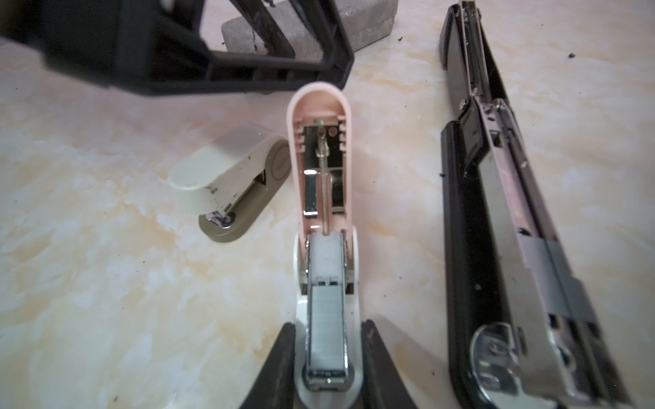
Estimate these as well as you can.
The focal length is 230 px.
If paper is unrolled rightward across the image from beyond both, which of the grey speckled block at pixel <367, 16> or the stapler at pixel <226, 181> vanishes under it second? the grey speckled block
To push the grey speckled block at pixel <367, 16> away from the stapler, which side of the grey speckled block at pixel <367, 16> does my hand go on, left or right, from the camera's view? left
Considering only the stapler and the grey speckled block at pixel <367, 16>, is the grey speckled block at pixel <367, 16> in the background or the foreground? the background
